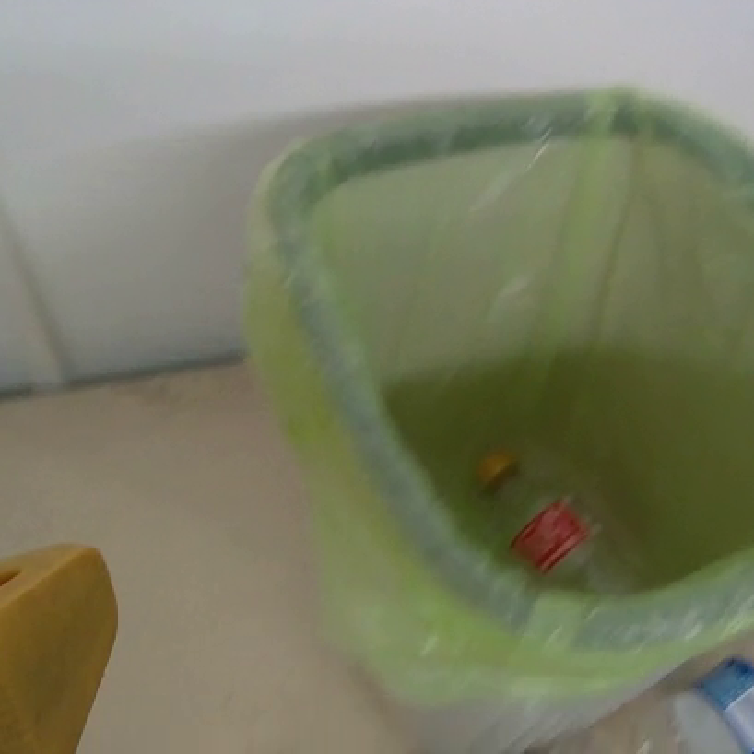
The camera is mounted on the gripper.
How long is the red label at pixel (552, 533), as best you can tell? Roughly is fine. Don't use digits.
Forty-three millimetres.
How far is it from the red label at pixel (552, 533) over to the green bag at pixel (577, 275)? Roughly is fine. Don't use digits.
One hundred seventy-three millimetres.
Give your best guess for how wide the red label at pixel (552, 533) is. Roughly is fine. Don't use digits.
Thirty-one millimetres.
